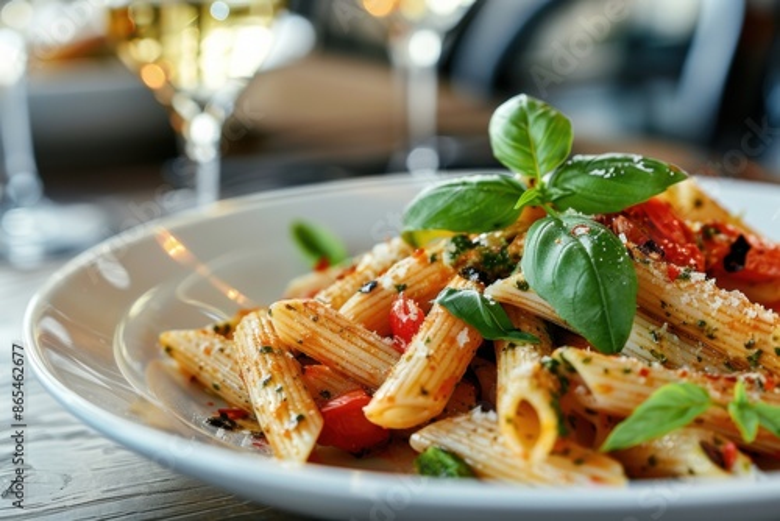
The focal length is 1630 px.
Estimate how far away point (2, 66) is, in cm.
72.0
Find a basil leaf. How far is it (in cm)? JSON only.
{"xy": [609, 183], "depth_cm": 44.2}
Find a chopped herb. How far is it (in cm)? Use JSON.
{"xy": [442, 464], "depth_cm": 39.2}
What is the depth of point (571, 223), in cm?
42.3
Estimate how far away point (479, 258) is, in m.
0.458
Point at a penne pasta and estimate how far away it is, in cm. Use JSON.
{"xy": [641, 333], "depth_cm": 42.8}
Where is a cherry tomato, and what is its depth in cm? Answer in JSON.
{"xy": [663, 233], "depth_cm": 46.5}
